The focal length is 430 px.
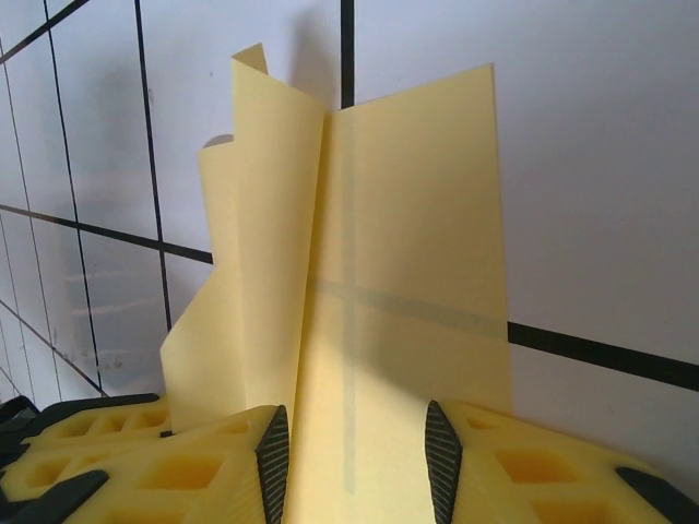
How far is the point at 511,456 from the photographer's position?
0.229 feet

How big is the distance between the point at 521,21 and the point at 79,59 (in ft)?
0.669

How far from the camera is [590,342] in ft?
0.234

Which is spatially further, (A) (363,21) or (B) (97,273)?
(B) (97,273)

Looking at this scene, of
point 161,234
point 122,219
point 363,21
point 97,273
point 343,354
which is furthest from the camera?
point 97,273

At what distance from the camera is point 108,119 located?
185 mm

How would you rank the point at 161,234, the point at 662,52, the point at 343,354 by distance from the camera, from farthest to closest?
the point at 161,234 > the point at 343,354 > the point at 662,52

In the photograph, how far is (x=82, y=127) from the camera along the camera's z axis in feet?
0.677

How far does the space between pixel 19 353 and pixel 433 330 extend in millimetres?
477

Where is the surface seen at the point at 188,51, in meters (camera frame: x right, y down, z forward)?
(-0.051, -0.068, 0.135)

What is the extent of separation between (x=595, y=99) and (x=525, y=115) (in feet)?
0.035

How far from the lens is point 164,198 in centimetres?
16.3

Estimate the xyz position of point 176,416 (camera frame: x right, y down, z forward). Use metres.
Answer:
(-0.059, 0.052, 0.147)

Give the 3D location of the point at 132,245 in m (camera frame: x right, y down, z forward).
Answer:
(-0.096, -0.010, 0.189)

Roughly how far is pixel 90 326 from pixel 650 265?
27.5 centimetres

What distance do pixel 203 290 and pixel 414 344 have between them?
0.262 ft

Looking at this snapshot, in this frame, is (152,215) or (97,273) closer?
(152,215)

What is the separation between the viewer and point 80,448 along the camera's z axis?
132mm

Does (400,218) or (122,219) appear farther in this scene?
(122,219)

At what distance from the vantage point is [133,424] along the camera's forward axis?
0.144 m

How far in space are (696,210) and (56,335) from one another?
1.196 ft

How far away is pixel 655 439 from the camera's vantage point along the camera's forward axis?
0.221ft

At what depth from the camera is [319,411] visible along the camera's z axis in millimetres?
122
